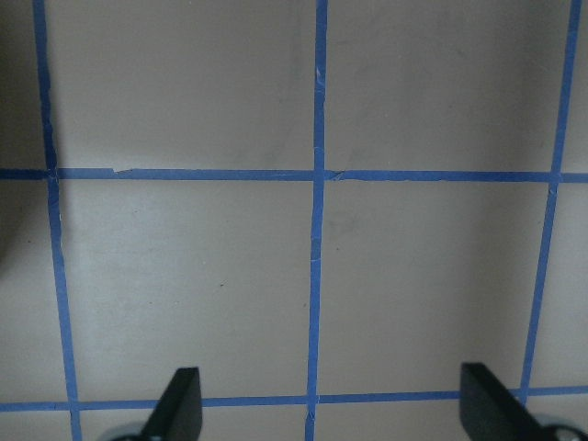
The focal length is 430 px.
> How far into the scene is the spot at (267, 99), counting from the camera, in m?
About 0.404 metres
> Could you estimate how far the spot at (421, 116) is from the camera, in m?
About 0.418 metres
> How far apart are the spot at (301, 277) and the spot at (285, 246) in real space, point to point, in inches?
About 1.5 inches
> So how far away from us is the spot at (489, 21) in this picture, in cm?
About 40.4 centimetres
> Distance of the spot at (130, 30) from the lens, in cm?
About 38.2 centimetres
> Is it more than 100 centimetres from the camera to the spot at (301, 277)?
No
